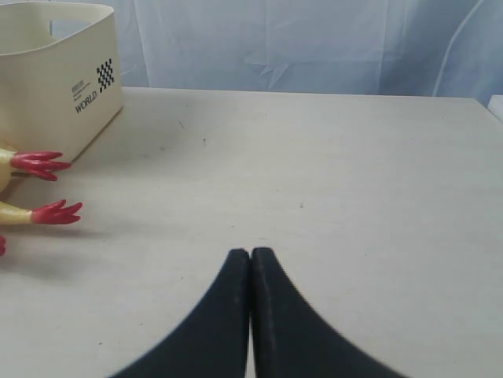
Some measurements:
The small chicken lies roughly 28.9 centimetres from the fingertips.
